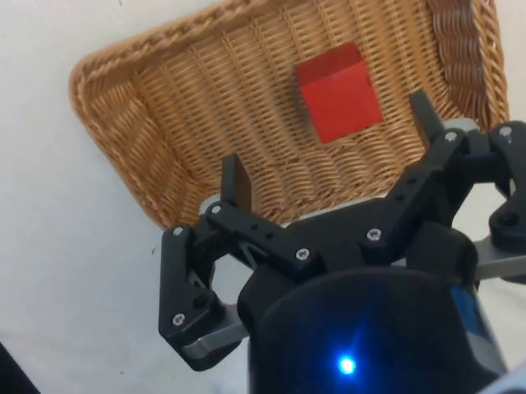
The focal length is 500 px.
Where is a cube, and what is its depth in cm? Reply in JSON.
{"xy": [339, 92], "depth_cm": 35.7}
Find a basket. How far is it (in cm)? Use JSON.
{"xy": [124, 107], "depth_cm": 40.5}
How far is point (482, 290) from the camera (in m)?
0.56
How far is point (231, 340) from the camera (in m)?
0.15
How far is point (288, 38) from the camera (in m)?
0.39
